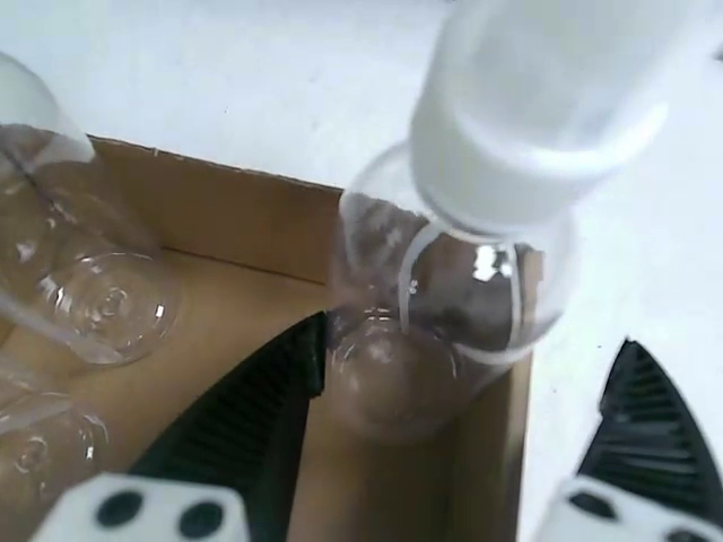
What's the extra depth of point (173,45) beyond point (312,288) in m? -> Approx. 0.054 m.
Can you tell how far point (190,183) is from the camera in m? -> Approx. 0.142 m.
Estimate how far from the lens the box at (227,220) is. I need it in m. -> Approx. 0.155 m.
what depth is point (562,444) at
I need it in m. -> Approx. 0.162 m.
What depth would a depth sensor at the camera report for point (97,418) in m? -> Approx. 0.154 m.
Depth of point (110,462) from the viewer in m? -> Approx. 0.149 m.
Judging from the image, how far is the box at (227,220) from point (534,499) in m? -> Approx. 0.125 m.
